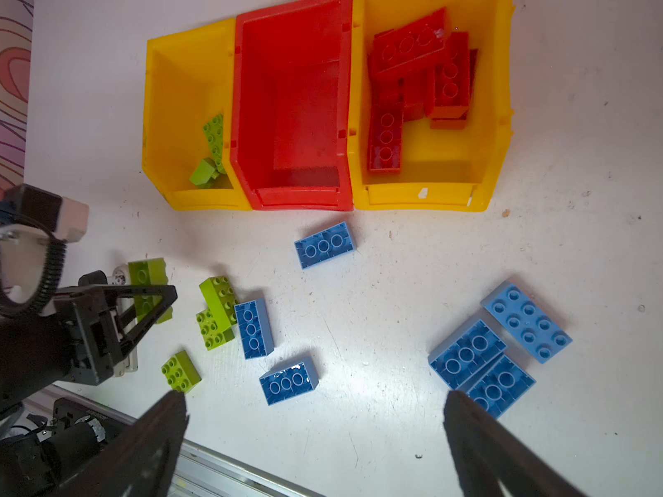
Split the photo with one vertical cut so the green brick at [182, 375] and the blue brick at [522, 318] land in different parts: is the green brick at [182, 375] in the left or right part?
left
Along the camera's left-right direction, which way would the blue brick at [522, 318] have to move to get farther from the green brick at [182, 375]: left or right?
right
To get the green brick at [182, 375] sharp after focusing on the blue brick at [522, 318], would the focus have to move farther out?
yes
